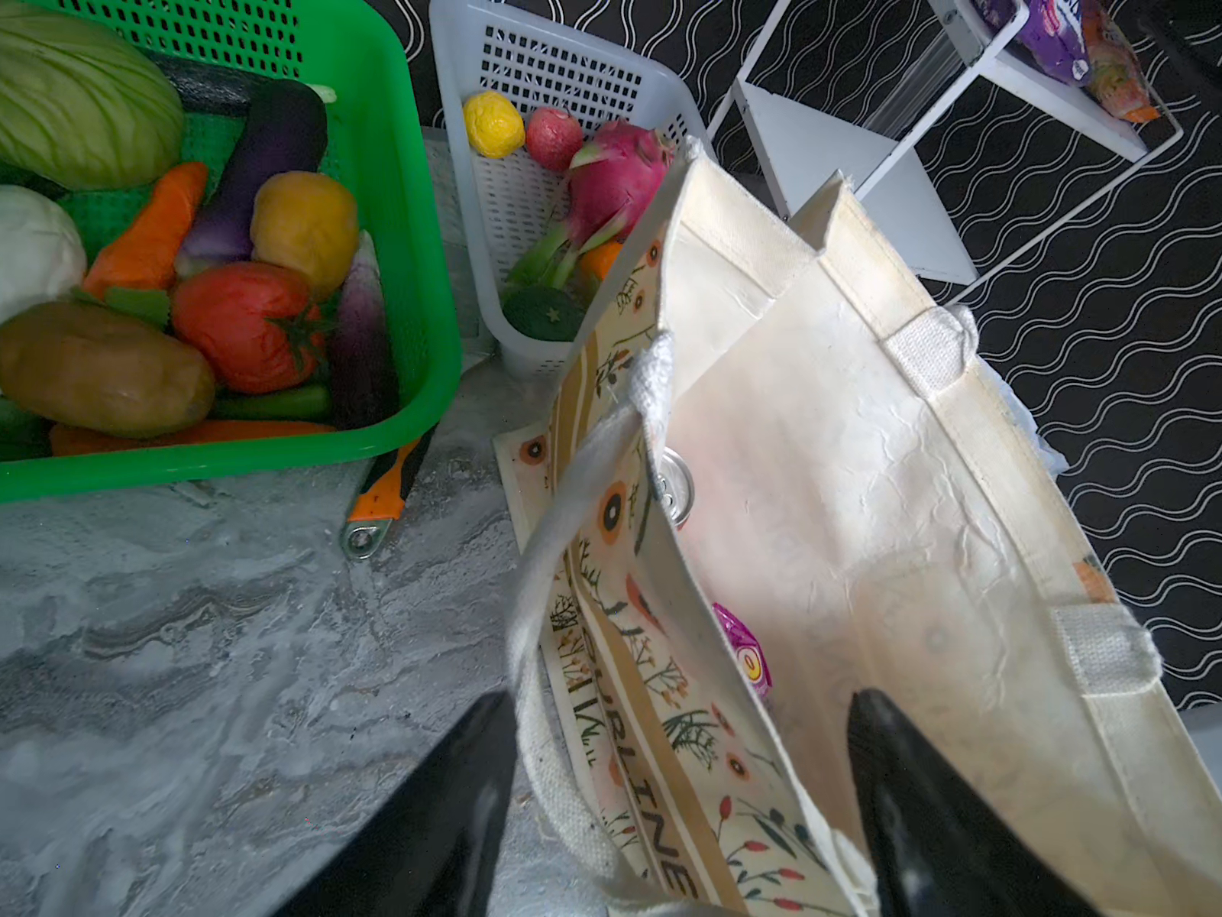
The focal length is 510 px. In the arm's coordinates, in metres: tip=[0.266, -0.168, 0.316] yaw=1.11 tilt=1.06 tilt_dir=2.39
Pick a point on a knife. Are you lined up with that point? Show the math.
Knife: at (387, 491)
Where the gripper would land if lowered straight down: (462, 744)
Offset right in the picture ≈ -0.079 m
Offset up in the picture ≈ 0.141 m
Picture right, in the arm's axes = (cos(yaw), sin(yaw)) = (cos(1.11), sin(1.11)) = (0.445, 0.896)
Picture up, in the arm's axes = (-sin(yaw), cos(yaw)) = (-0.896, 0.445)
Move = offset right × picture right + offset up × picture up = -0.079 × (0.445, 0.896) + 0.141 × (-0.896, 0.445) = (-0.161, -0.008) m
Goal = tip + move = (0.266, -0.168) + (-0.161, -0.008) = (0.105, -0.176) m
Distance to move = √((-0.161)² + (-0.008)²) = 0.161 m
Lined up (within 0.02 m)? 0.161 ≥ 0.02, so no
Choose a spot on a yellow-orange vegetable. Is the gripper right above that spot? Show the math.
Yellow-orange vegetable: at (303, 226)
Where the gripper would land if lowered straight down: (462, 744)
Offset right in the picture ≈ -0.164 m
Offset up in the picture ≈ 0.277 m
Picture right, in the arm's axes = (cos(yaw), sin(yaw)) = (cos(1.11), sin(1.11)) = (0.445, 0.896)
Picture up, in the arm's axes = (-sin(yaw), cos(yaw)) = (-0.896, 0.445)
Move = offset right × picture right + offset up × picture up = -0.164 × (0.445, 0.896) + 0.277 × (-0.896, 0.445) = (-0.321, -0.024) m
Goal = tip + move = (0.266, -0.168) + (-0.321, -0.024) = (-0.055, -0.192) m
Distance to move = √((-0.321)² + (-0.024)²) = 0.322 m
Lined up (within 0.02 m)? 0.322 ≥ 0.02, so no
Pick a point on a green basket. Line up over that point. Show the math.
Green basket: at (410, 238)
Where the gripper would land if lowered straight down: (462, 744)
Offset right in the picture ≈ -0.103 m
Offset up in the picture ≈ 0.283 m
Picture right, in the arm's axes = (cos(yaw), sin(yaw)) = (cos(1.11), sin(1.11)) = (0.445, 0.896)
Picture up, in the arm's axes = (-sin(yaw), cos(yaw)) = (-0.896, 0.445)
Move = offset right × picture right + offset up × picture up = -0.103 × (0.445, 0.896) + 0.283 × (-0.896, 0.445) = (-0.299, 0.034) m
Goal = tip + move = (0.266, -0.168) + (-0.299, 0.034) = (-0.033, -0.134) m
Distance to move = √((-0.299)² + 0.034²) = 0.301 m
Lined up already (within 0.02 m)? 0.301 ≥ 0.02, so no
